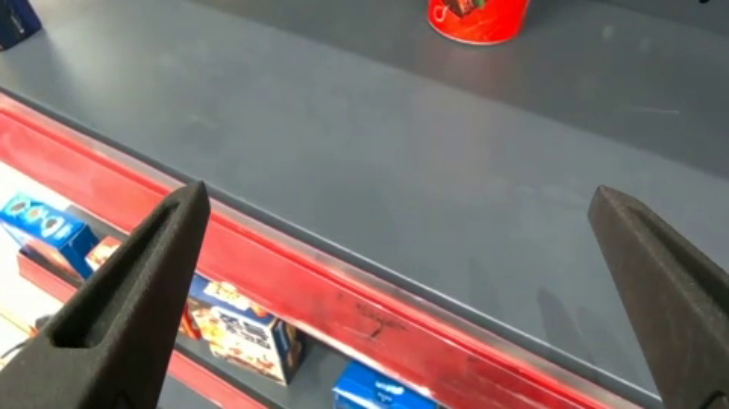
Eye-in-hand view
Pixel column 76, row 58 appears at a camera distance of 343 millimeters.
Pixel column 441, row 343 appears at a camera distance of 236 millimeters.
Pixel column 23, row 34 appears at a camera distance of 345 millimeters.
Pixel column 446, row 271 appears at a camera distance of 249 millimeters.
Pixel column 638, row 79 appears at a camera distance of 345 millimeters.
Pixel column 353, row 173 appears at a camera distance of 286 millimeters.
